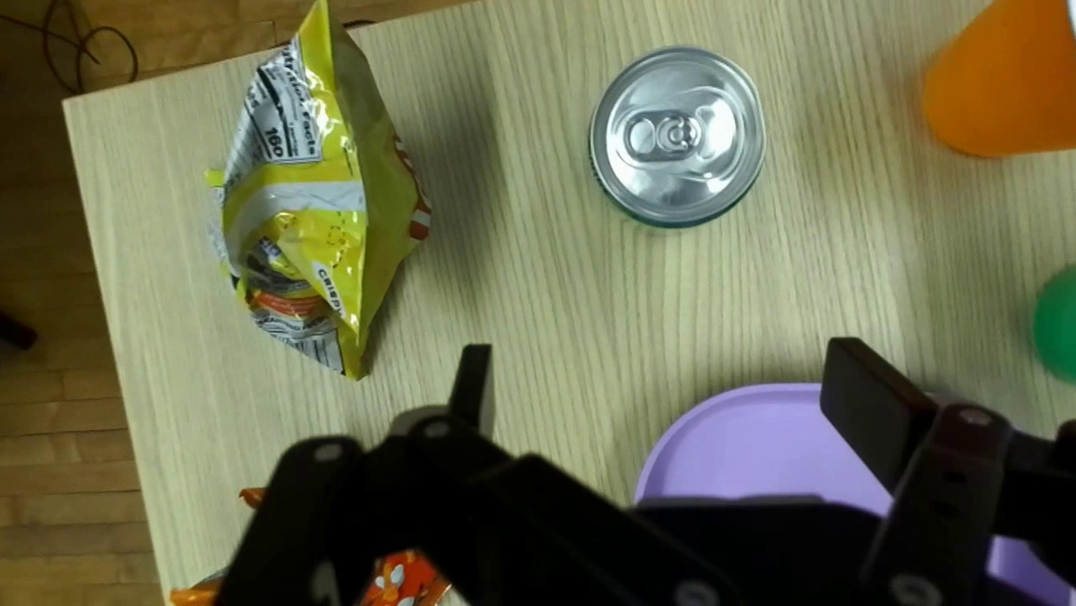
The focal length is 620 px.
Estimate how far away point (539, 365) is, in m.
0.308
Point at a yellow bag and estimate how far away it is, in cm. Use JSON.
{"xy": [312, 209], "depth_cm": 24.2}
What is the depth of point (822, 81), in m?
0.285
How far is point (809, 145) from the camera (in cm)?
28.7
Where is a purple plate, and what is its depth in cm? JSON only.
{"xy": [756, 447], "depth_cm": 29.5}
